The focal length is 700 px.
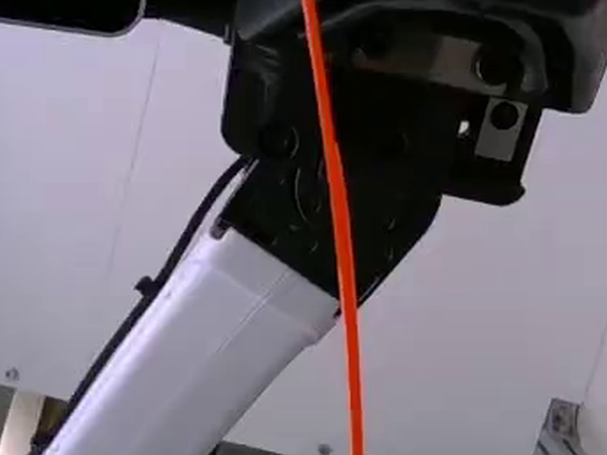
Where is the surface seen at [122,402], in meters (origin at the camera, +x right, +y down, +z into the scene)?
(-0.070, 0.069, 0.276)

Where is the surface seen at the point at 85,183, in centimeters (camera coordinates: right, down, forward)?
(-24.9, -5.0, 82.1)

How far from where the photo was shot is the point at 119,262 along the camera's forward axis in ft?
2.724

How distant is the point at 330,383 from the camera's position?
0.842m

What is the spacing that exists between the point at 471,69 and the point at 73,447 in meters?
0.236

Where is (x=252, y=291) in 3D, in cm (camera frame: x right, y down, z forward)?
(-1.8, 2.2, 24.4)

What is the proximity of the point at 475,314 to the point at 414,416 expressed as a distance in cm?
14.8

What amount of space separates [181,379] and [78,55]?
2.066ft

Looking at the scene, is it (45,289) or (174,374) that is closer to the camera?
(174,374)

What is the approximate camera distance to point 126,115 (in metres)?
0.811

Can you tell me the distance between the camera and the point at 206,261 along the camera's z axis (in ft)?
0.806

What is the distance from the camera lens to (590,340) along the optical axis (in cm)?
82.2

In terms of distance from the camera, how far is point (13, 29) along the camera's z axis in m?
0.800

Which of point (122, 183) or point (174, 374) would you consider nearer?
point (174, 374)

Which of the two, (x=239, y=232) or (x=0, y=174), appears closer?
(x=239, y=232)

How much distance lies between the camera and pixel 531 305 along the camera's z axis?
82.1 cm

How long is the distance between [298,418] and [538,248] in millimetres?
357

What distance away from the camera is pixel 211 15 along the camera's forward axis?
0.213 m

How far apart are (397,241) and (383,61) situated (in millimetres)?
94

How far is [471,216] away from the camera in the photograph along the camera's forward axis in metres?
0.811

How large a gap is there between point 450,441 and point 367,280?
2.241ft

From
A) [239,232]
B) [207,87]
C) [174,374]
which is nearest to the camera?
[239,232]

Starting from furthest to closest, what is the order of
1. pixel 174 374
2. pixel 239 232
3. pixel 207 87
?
pixel 207 87, pixel 174 374, pixel 239 232
